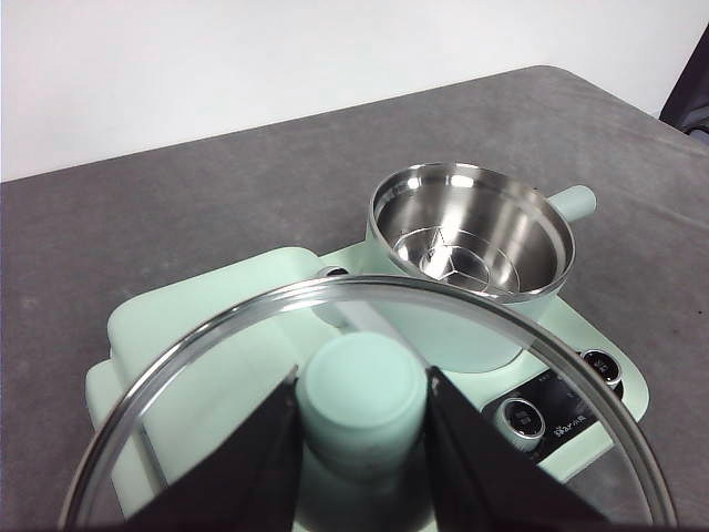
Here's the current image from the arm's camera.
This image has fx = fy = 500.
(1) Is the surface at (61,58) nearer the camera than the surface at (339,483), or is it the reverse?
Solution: The surface at (339,483) is closest.
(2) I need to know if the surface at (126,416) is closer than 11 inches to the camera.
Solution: yes
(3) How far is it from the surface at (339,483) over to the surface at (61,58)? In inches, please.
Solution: They're about 23.0 inches apart.
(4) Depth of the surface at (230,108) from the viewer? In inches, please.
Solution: I'd say 26.6 inches.
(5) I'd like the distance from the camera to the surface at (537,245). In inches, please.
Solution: I'd estimate 16.1 inches.
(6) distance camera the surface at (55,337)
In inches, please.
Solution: Its depth is about 17.1 inches.
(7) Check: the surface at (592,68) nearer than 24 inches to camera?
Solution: no
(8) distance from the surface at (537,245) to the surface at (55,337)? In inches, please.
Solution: Close to 16.3 inches.
